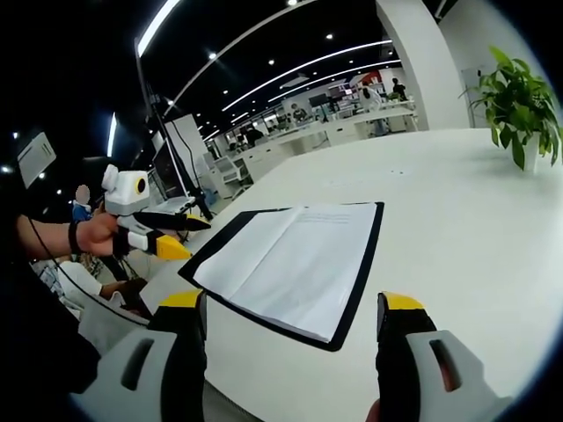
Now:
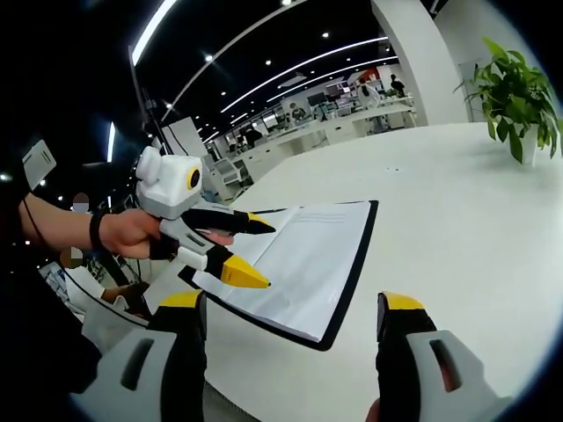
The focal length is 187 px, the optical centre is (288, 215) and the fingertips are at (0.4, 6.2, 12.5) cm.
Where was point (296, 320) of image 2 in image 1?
[305, 320]
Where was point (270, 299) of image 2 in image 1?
[277, 299]
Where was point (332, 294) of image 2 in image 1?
[342, 296]
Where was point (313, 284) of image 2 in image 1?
[322, 285]
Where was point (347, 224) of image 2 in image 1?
[353, 225]
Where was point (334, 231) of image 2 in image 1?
[340, 232]
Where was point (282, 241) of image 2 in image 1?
[288, 240]
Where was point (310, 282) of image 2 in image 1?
[318, 282]
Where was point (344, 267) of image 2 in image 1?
[352, 268]
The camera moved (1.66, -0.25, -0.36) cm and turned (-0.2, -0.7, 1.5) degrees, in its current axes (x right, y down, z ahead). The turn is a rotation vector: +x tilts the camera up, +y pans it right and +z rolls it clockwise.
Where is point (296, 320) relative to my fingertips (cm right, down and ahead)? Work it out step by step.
In image 1: (305, 320)
Lens distortion: too large to triangulate
Depth by eye ≈ 20.6 cm
Right of the camera ≈ 0.9 cm
Down from the camera ≈ 13.1 cm
Offset = (right, down, depth) − fingertips = (0.9, 13.1, 20.6) − (0.4, 6.2, 12.5) = (0.5, 6.9, 8.1) cm
Between the fingers? no
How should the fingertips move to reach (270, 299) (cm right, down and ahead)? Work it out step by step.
In image 1: (277, 299)
Lens distortion: too large to triangulate
Depth by eye ≈ 25.8 cm
Right of the camera ≈ -2.7 cm
Down from the camera ≈ 12.6 cm
Offset = (right, down, depth) − fingertips = (-2.7, 12.6, 25.8) − (0.4, 6.2, 12.5) = (-3.1, 6.4, 13.3) cm
Between the fingers? no
